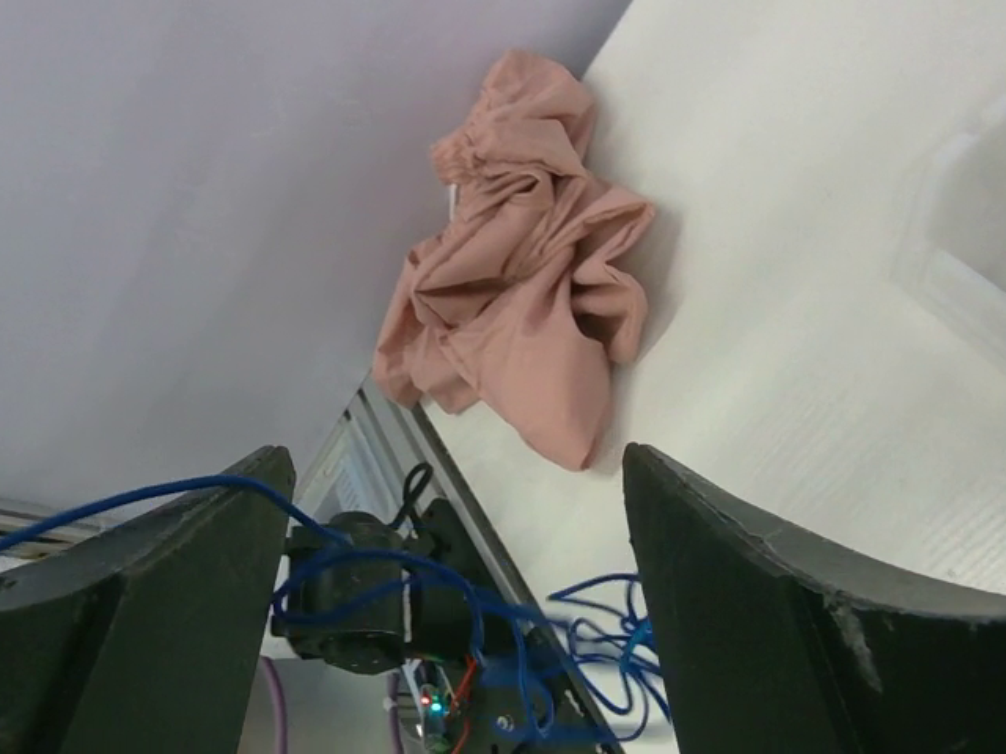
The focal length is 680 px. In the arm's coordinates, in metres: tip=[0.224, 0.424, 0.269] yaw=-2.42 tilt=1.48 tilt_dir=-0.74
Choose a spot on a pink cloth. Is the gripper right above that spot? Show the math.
Pink cloth: pixel (516, 305)
Spot straight below the gripper: (897, 618)
Gap right in the picture ≈ -0.162 m
Gap up in the picture ≈ 0.233 m
Picture right, in the arm's axes = (cos(yaw), sin(yaw)) = (cos(-2.42), sin(-2.42)) = (-0.751, -0.661)
Picture up, in the arm's axes = (-sin(yaw), cos(yaw)) = (0.661, -0.751)
Move = gap right × picture right + gap up × picture up = -0.162 × (-0.751, -0.661) + 0.233 × (0.661, -0.751) = (0.276, -0.068) m
New position = tip + move = (0.224, 0.424) + (0.276, -0.068) = (0.500, 0.356) m
Length of the move = √(0.276² + (-0.068)²) = 0.284 m
Lined up (within 0.02 m)? 0.284 ≥ 0.02, so no
